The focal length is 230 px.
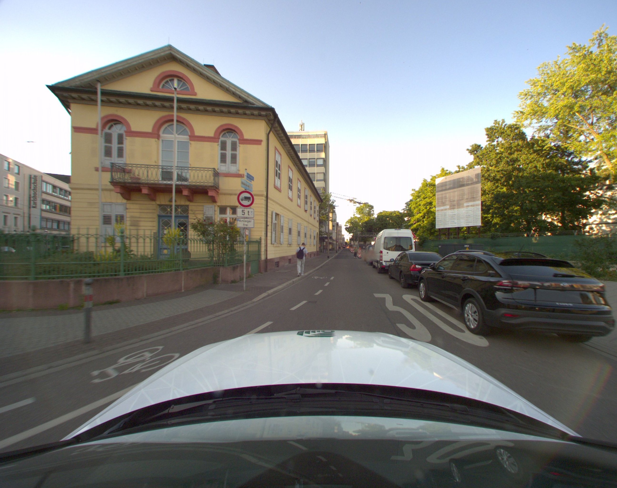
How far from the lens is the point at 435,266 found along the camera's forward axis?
6.06 m

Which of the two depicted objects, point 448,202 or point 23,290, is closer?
point 23,290

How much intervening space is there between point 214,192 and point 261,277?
5247 millimetres

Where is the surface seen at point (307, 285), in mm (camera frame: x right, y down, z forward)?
(-211, 1662, 9026)

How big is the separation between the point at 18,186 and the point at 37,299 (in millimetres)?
58470

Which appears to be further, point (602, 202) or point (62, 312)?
point (602, 202)

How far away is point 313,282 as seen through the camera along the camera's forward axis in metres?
9.70

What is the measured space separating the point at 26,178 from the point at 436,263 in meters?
67.1

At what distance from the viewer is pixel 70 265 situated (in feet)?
18.6

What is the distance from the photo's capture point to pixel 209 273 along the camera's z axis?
28.5 ft

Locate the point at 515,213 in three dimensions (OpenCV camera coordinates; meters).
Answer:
(27.23, -3.87, 31.06)

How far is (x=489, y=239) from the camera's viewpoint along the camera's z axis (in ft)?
70.9

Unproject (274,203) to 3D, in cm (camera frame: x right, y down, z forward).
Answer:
(-250, -249, 1484)

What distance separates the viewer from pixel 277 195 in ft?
50.7

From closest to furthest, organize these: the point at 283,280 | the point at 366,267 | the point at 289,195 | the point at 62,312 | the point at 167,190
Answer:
the point at 62,312 < the point at 283,280 < the point at 167,190 < the point at 366,267 < the point at 289,195

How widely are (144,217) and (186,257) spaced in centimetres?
654

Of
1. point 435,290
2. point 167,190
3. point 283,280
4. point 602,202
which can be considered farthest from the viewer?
point 602,202

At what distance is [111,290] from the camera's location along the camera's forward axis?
5.75 meters

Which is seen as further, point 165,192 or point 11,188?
point 11,188

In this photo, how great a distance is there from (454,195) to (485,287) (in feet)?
86.5

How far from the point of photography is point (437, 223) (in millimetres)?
27927

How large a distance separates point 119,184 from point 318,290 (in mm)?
10828

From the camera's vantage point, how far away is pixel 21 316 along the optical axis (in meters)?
4.55
